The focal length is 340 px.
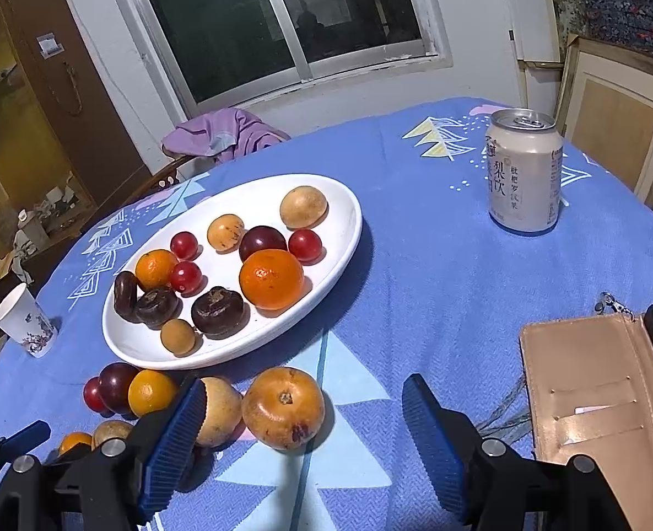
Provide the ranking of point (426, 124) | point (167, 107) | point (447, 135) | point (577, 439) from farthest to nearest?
1. point (167, 107)
2. point (426, 124)
3. point (447, 135)
4. point (577, 439)

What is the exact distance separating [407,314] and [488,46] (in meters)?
1.34

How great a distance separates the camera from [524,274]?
0.704 ft

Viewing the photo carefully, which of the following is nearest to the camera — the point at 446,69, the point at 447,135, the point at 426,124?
the point at 447,135

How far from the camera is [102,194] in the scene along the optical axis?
108.3cm

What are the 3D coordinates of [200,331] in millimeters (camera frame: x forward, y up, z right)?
(234, -48, -92)

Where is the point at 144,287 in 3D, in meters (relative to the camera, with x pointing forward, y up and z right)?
(0.288, -0.019, -0.172)

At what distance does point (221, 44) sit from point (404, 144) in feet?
4.03

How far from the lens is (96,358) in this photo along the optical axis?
0.914 feet

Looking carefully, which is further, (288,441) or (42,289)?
(42,289)

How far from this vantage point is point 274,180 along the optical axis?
0.37 m

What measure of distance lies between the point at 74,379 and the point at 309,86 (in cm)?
127.1

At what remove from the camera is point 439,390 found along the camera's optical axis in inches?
6.73

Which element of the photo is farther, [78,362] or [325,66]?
[325,66]

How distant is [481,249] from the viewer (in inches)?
9.73

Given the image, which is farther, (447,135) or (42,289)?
(42,289)

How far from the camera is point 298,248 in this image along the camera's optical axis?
267 millimetres

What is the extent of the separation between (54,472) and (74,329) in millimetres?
372

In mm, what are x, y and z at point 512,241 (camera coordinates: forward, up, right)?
(243, 21, 149)

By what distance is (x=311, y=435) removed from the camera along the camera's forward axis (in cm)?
15.6

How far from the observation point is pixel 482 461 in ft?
0.22

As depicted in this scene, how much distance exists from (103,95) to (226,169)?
43.53 inches

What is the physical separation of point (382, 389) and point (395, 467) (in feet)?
0.16
